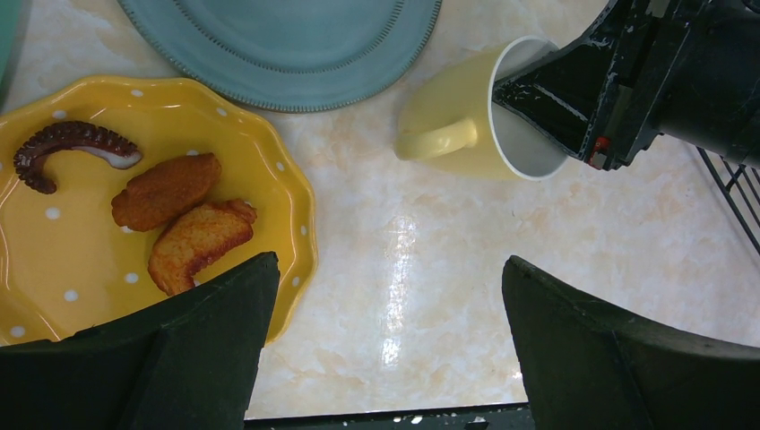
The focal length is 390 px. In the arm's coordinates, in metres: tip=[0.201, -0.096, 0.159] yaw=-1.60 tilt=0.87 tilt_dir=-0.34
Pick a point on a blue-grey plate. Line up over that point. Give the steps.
Blue-grey plate: pixel (294, 55)
Going straight down, the gripper lands at: (319, 230)
Gap right in the image ~ -0.020 m
Gap up in the image ~ 0.120 m
Image right, in the arm's axes = (cos(yaw), sin(yaw)) = (cos(-1.60), sin(-1.60)) = (-0.029, -1.000)
Image up, in the arm's axes = (-sin(yaw), cos(yaw)) = (1.000, -0.029)
Move = gap right * image right + gap up * image up = -0.020 * (-0.029, -1.000) + 0.120 * (1.000, -0.029) = (0.121, 0.017) m
Target = tip + move = (0.201, -0.096) + (0.121, 0.017) = (0.322, -0.079) m
Distance to move = sqrt(0.121**2 + 0.017**2) = 0.122 m
Lined up already (within 0.02 m)? 0.122 >= 0.02, so no
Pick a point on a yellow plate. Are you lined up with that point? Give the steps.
Yellow plate: pixel (74, 278)
Going straight down, the gripper lands at: (319, 230)
Gap right in the image ~ -0.151 m
Gap up in the image ~ -0.024 m
Image right, in the arm's axes = (cos(yaw), sin(yaw)) = (cos(-1.60), sin(-1.60)) = (-0.029, -1.000)
Image up, in the arm's axes = (-sin(yaw), cos(yaw)) = (1.000, -0.029)
Move = gap right * image right + gap up * image up = -0.151 * (-0.029, -1.000) + (-0.024) * (1.000, -0.029) = (-0.020, 0.152) m
Target = tip + move = (0.201, -0.096) + (-0.020, 0.152) = (0.181, 0.056) m
Distance to move = sqrt((-0.020)**2 + 0.152**2) = 0.153 m
Lined up (within 0.02 m)? 0.153 >= 0.02, so no
